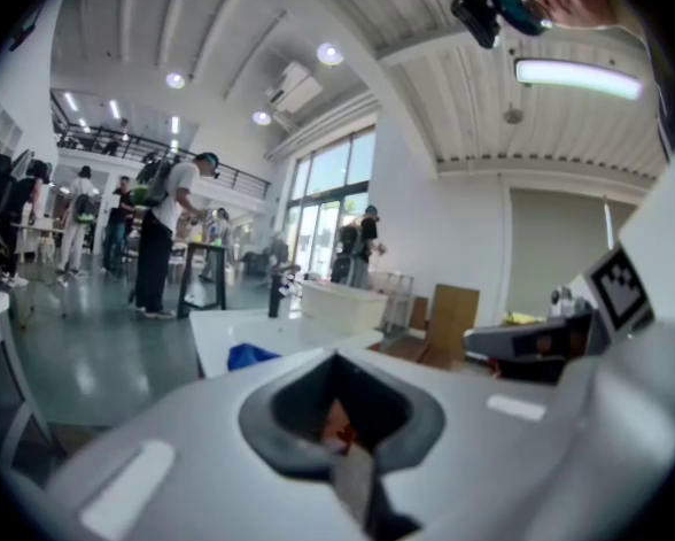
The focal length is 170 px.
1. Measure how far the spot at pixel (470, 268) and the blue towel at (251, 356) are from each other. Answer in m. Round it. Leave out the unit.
2.6
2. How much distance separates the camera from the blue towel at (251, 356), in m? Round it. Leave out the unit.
0.3
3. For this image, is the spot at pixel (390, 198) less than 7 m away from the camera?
Yes.
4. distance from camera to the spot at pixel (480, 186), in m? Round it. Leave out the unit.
1.9
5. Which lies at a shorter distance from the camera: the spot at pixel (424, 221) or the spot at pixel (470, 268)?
spot at pixel (470, 268)
